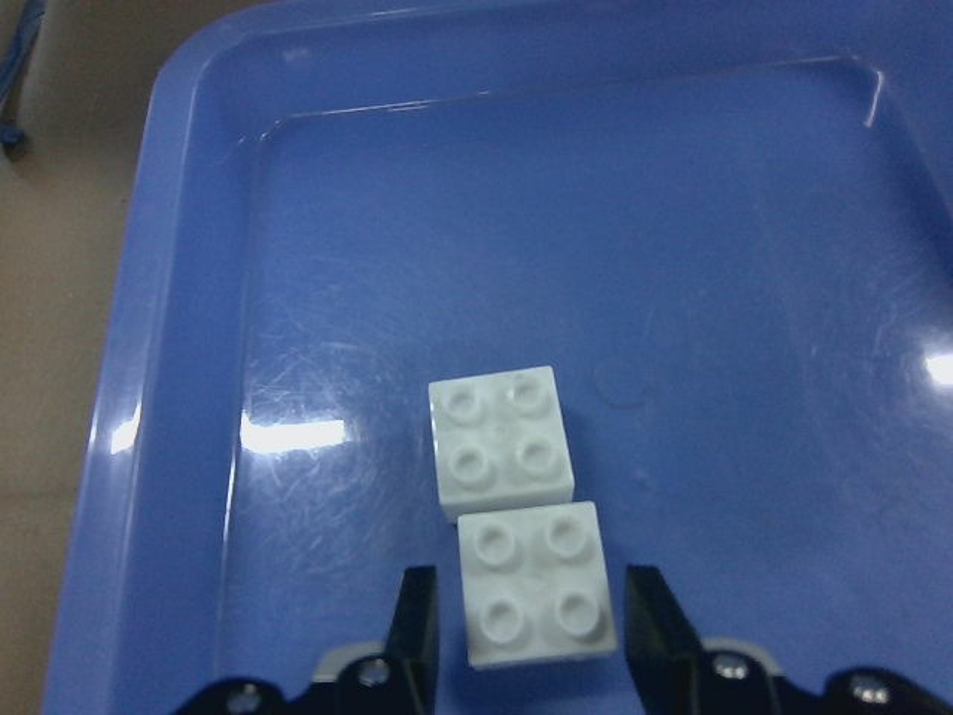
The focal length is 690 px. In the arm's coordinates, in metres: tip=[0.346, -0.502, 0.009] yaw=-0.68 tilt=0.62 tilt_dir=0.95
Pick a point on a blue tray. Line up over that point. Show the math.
Blue tray: pixel (775, 239)
Spot straight below the gripper: (530, 606)
Offset right in the image ≈ 0.079 m
Offset up in the image ≈ 0.105 m
Image right, in the arm's axes = (cos(yaw), sin(yaw)) = (cos(-0.68), sin(-0.68)) = (0.778, -0.629)
Image up, in the arm's axes = (-sin(yaw), cos(yaw)) = (0.629, 0.778)
Move = offset right × image right + offset up × image up = 0.079 × (0.778, -0.629) + 0.105 × (0.629, 0.778) = (0.128, 0.032) m
Target = tip + move = (0.346, -0.502) + (0.128, 0.032) = (0.474, -0.470) m
Length of the move = √(0.128² + 0.032²) = 0.132 m
Lined up to begin with (within 0.02 m)? 0.132 ≥ 0.02, so no
